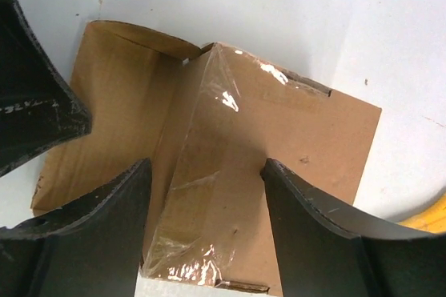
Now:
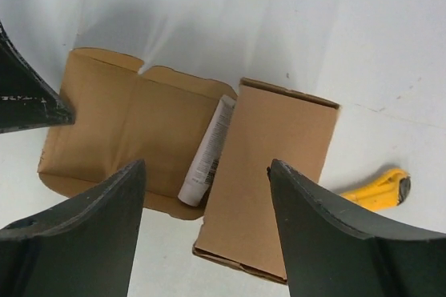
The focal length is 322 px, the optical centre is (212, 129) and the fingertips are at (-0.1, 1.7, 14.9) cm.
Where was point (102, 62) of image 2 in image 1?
[130, 41]
